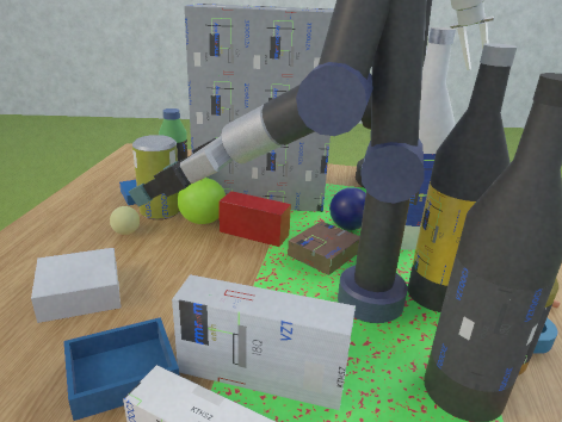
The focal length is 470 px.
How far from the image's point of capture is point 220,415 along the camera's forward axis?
375 mm

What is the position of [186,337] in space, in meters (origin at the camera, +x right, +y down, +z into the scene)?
(-0.089, 0.120, 0.436)

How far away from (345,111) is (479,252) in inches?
6.25

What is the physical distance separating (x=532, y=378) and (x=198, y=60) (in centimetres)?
57.9

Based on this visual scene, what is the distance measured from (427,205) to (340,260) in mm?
150

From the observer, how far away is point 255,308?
41.3 centimetres

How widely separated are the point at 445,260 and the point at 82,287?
412 millimetres

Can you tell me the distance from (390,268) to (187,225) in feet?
1.117

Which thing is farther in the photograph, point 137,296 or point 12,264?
point 12,264

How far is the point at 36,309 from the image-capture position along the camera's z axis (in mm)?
509

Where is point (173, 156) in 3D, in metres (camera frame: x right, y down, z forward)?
(-0.164, -0.083, 0.710)

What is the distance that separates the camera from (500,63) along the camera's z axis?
0.453 m

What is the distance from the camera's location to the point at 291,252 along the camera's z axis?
0.653 meters

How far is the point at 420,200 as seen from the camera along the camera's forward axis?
654mm

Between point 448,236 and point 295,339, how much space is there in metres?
0.225

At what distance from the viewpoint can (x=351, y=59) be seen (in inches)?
15.82

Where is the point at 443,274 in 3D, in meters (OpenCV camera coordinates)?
(0.188, 0.074, 0.542)

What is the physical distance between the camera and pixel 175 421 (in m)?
0.368

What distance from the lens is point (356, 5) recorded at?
15.38 inches
